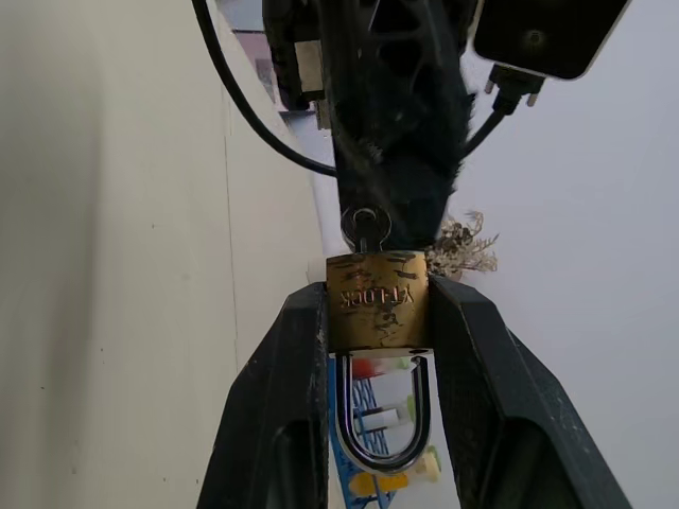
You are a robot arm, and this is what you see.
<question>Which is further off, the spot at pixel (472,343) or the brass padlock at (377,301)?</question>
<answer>The brass padlock at (377,301)</answer>
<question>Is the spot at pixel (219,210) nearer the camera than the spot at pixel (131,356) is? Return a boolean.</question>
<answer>False</answer>
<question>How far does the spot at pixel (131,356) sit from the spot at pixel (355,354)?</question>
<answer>18.5 centimetres</answer>
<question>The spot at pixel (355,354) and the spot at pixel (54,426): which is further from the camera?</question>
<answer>The spot at pixel (54,426)</answer>
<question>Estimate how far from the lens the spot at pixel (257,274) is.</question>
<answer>44.4 centimetres</answer>
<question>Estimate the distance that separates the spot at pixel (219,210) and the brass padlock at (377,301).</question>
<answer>33.4 centimetres</answer>
